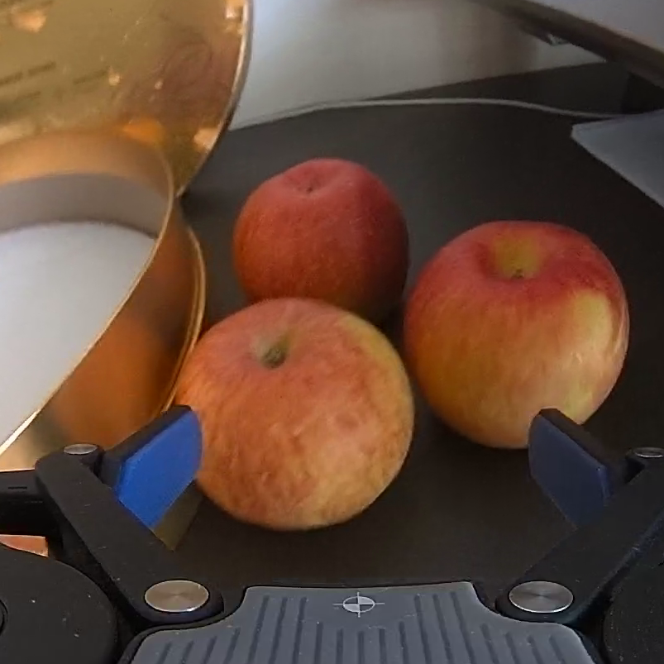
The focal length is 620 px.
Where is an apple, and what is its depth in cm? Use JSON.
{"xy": [299, 396], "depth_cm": 17.6}
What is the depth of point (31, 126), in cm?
38.2
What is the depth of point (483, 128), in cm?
45.7
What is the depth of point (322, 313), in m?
0.198
